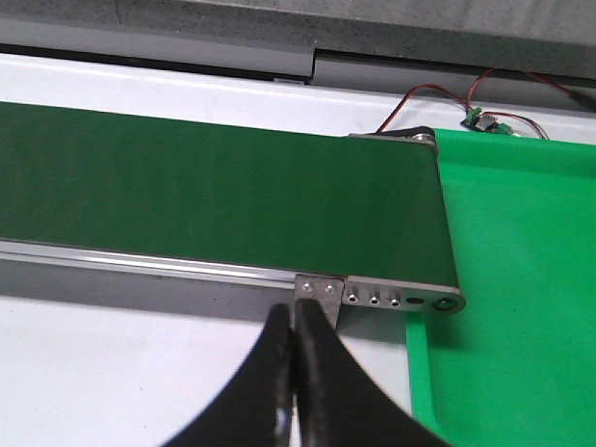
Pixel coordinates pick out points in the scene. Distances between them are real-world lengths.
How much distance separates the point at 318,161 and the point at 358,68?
0.188 metres

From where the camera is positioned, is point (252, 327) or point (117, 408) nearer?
point (117, 408)

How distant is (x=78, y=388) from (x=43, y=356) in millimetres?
39

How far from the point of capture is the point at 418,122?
0.497m

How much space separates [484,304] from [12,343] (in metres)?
0.356

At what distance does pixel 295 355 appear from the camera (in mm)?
91

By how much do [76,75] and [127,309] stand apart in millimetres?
301

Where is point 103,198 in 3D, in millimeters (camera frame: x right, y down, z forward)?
(-140, -18, 341)

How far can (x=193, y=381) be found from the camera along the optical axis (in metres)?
0.339

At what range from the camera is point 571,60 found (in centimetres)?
46.0

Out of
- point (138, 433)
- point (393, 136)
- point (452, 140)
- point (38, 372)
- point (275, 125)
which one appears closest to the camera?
point (138, 433)

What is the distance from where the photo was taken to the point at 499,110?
0.511 m

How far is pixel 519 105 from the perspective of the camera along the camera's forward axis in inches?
20.46

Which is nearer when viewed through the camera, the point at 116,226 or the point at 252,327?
the point at 116,226

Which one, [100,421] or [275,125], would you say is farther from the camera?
[275,125]

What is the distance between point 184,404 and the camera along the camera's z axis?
0.328 meters

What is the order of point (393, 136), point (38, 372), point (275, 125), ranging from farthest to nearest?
point (275, 125) → point (393, 136) → point (38, 372)

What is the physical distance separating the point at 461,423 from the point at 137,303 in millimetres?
248

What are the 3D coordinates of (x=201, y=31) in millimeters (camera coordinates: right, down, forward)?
(-100, -199, 487)

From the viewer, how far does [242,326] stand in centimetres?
36.8

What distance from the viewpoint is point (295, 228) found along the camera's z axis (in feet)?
1.096

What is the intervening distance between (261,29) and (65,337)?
33.6 cm

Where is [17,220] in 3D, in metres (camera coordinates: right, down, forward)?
(-0.192, -0.002, 0.326)
